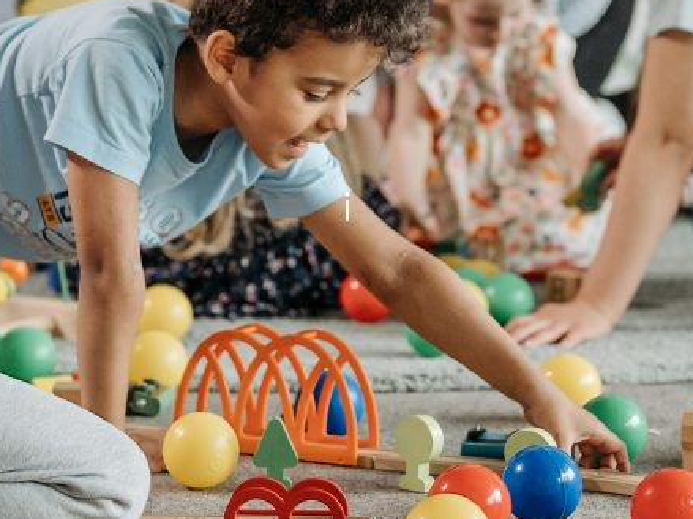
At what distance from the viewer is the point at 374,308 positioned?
7.89 feet

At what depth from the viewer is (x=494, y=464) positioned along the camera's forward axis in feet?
4.96

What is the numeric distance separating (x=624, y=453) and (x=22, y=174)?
65 cm

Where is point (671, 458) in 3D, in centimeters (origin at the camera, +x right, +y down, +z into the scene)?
(32, 20, 160)

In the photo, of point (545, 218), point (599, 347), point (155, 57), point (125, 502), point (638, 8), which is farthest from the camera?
point (638, 8)

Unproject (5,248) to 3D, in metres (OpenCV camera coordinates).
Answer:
(-0.37, -0.01, 1.74)

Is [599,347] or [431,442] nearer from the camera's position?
[431,442]

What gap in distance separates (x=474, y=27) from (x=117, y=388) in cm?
161

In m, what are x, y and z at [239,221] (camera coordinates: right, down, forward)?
(-0.16, -0.06, 2.43)

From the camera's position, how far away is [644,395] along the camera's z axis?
75.4 inches

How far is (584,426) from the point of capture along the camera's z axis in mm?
1532

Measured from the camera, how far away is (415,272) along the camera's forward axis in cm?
158

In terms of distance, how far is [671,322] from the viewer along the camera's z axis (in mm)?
2438

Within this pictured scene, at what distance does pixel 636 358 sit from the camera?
210cm

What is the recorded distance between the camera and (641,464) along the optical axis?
61.9 inches

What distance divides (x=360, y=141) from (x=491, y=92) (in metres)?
0.26

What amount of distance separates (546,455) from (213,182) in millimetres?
480

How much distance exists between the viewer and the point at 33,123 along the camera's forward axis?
1.58 metres

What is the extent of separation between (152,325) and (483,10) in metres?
1.02

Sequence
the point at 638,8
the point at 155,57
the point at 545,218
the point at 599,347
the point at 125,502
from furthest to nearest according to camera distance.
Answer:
the point at 638,8 → the point at 545,218 → the point at 599,347 → the point at 155,57 → the point at 125,502

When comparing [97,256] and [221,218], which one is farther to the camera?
[221,218]

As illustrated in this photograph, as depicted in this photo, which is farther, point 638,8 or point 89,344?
point 638,8

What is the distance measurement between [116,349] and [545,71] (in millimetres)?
1608
